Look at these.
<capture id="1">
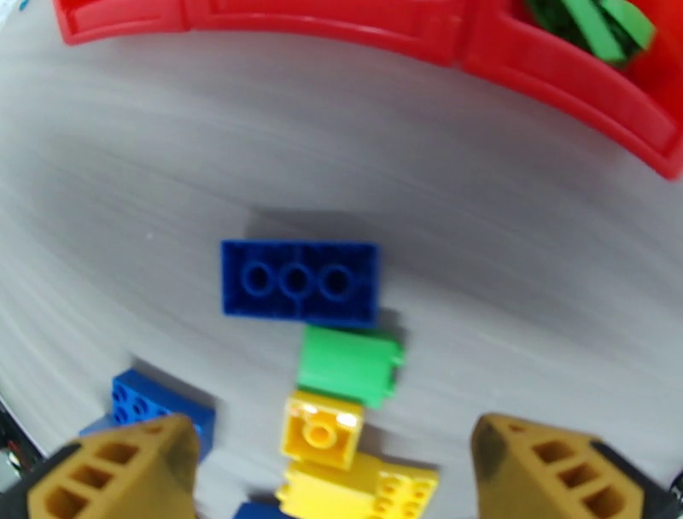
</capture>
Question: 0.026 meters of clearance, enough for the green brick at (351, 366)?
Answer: nope

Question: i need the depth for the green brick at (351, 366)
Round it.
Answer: about 0.14 meters

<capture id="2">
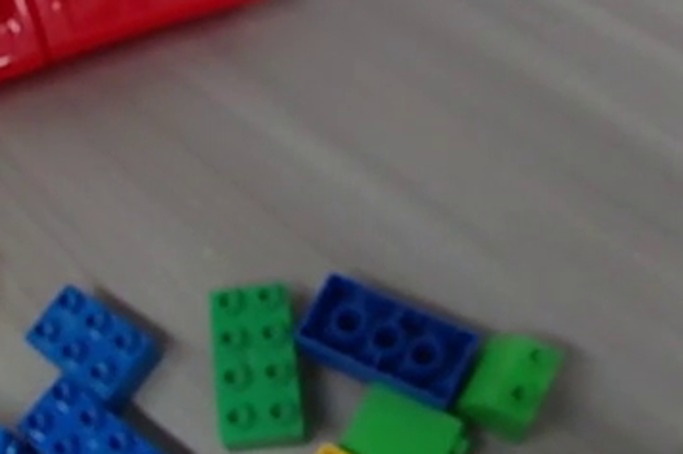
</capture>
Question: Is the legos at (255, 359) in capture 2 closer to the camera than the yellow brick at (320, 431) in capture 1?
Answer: nope

